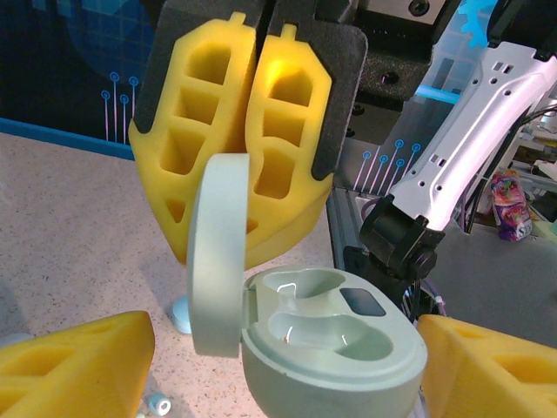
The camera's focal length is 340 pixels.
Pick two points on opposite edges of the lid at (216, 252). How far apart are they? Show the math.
Physical size: about 4.2 cm
Endpoints: (211, 355), (221, 154)
Apparent size = sqrt((221 - 211)^2 + (355 - 154)^2) = 201 px
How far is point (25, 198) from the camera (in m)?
0.49
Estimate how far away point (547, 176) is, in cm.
105.6
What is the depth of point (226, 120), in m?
0.08
